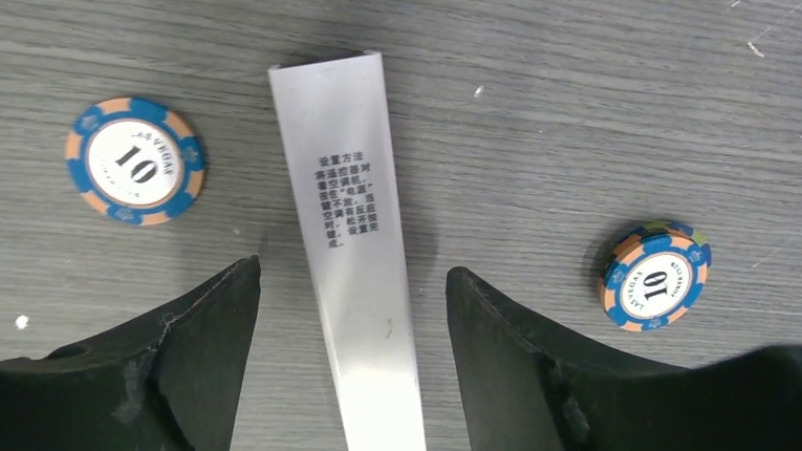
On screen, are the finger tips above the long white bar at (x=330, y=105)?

no

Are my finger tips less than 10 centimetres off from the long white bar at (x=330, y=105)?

yes

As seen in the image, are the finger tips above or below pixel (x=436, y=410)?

above

